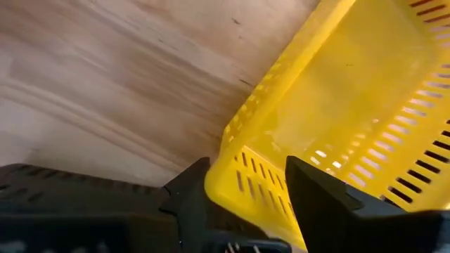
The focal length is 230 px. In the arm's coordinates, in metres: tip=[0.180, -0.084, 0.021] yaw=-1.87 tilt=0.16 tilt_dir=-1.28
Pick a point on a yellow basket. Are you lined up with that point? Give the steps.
Yellow basket: pixel (351, 91)
Where the gripper would land: (245, 154)
Offset right in the image ≈ 0.073 m
Offset up in the image ≈ 0.030 m
Image right, in the arm's axes = (cos(yaw), sin(yaw)) = (cos(-1.87), sin(-1.87)) = (-0.295, -0.956)
Image up, in the arm's axes = (-sin(yaw), cos(yaw)) = (0.956, -0.295)
Move = offset right × image right + offset up × image up = 0.073 × (-0.295, -0.956) + 0.030 × (0.956, -0.295) = (0.007, -0.079) m
Target = tip + move = (0.180, -0.084) + (0.007, -0.079) = (0.187, -0.163) m
Length of the move = √(0.007² + (-0.079)²) = 0.079 m
Lined up (within 0.02 m)? 0.079 ≥ 0.02, so no
